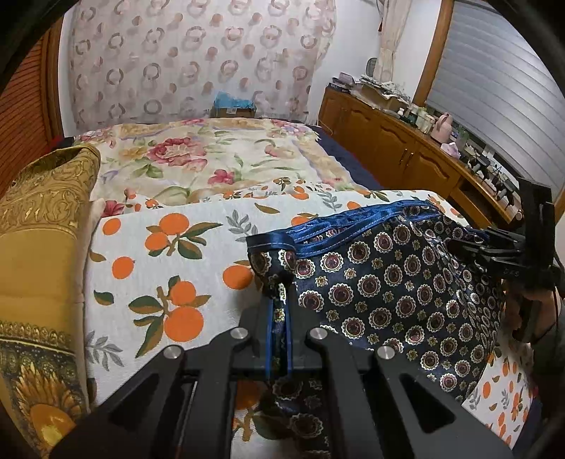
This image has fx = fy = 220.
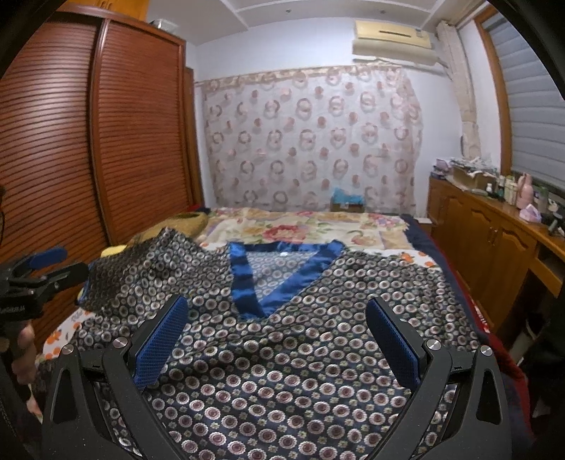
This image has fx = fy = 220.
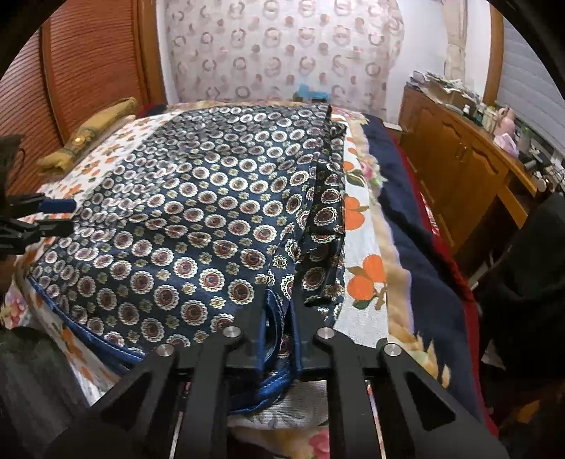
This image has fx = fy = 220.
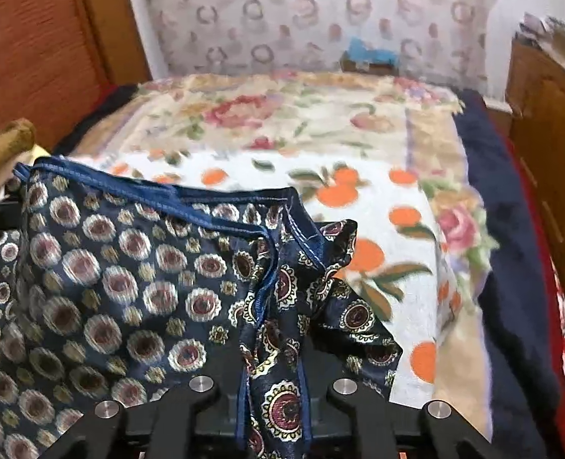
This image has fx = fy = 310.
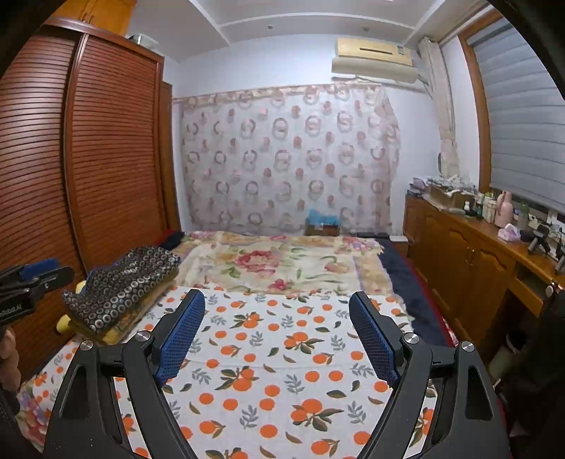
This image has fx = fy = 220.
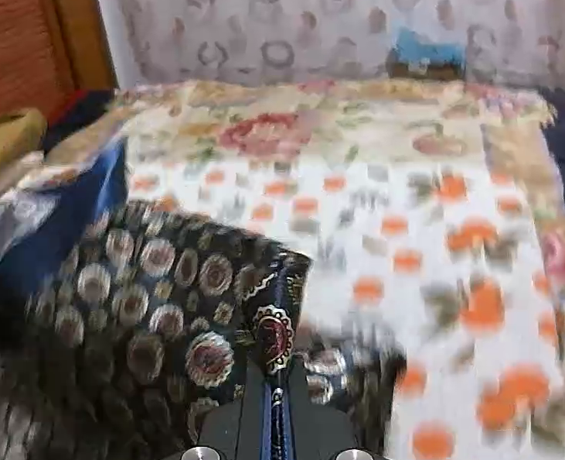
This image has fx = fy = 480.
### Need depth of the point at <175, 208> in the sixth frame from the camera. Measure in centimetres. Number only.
40.0

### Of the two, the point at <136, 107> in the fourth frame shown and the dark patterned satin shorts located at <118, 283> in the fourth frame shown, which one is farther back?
point at <136, 107> in the fourth frame shown

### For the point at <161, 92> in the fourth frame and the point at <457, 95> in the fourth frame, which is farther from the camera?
point at <161, 92> in the fourth frame

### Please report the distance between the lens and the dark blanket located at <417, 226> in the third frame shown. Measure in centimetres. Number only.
50.7

